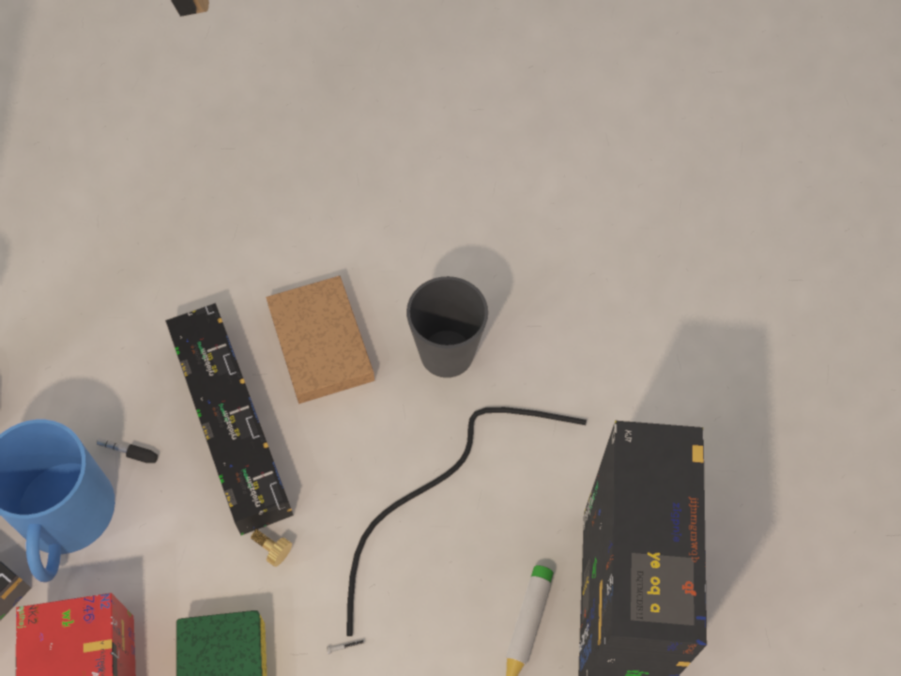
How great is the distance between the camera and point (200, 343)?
1.034 meters

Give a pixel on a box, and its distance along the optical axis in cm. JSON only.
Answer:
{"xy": [320, 339], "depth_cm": 105.5}

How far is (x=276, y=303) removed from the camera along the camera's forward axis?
3.516ft

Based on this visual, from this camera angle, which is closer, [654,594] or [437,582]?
[654,594]

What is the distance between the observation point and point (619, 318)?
1090mm

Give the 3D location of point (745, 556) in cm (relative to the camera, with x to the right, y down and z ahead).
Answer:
(24.9, 18.4, 98.8)

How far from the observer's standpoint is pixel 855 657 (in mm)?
950

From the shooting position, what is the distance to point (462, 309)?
1.046 meters

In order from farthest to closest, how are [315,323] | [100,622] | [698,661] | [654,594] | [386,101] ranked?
[386,101] → [315,323] → [698,661] → [100,622] → [654,594]

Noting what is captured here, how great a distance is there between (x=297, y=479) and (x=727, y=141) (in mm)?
549

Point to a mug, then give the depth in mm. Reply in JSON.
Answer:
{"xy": [43, 483], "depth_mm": 1008}

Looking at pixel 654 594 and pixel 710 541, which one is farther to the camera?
pixel 710 541

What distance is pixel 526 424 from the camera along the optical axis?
1041 mm

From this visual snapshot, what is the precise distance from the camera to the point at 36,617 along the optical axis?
2.906 feet

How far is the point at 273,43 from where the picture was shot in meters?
1.237

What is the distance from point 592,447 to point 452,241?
245mm

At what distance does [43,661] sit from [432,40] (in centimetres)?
72.4

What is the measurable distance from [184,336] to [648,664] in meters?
0.490

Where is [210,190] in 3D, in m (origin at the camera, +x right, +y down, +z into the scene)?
(-0.236, -0.145, 1.152)
